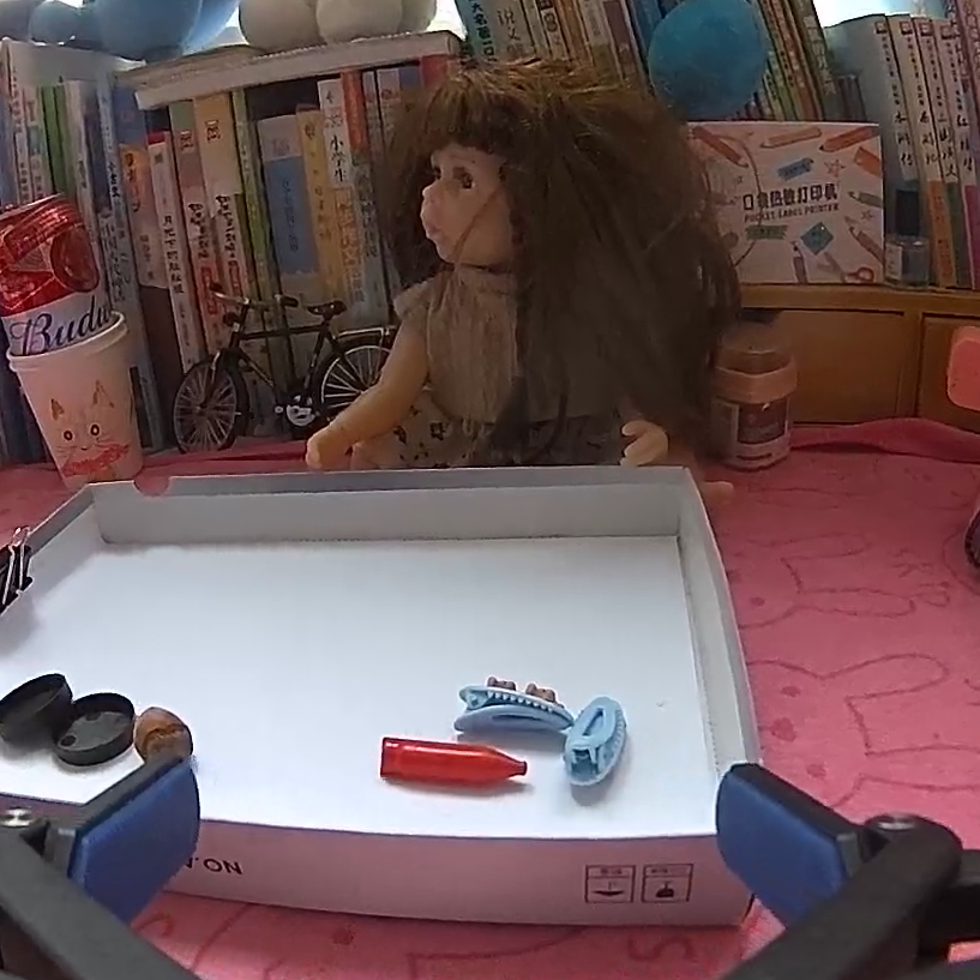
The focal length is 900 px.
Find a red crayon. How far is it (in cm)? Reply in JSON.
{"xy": [413, 761], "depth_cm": 27.0}
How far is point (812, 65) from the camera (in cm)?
47.2
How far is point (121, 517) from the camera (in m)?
0.438
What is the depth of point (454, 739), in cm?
28.9
